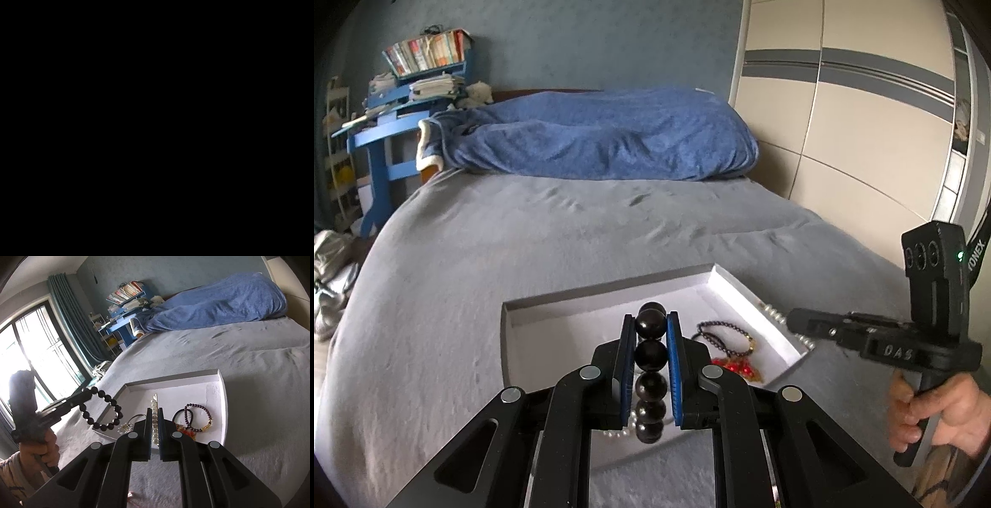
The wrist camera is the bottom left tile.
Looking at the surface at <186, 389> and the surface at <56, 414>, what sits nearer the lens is the surface at <56, 414>.
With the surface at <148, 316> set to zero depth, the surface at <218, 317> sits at -38.3 cm.
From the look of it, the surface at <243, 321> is 53.1 cm from the camera.
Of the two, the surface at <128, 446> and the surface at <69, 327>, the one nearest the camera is the surface at <128, 446>.
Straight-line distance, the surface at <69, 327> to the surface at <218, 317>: 207.6 cm.
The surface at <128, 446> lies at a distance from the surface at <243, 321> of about 87.1 cm.
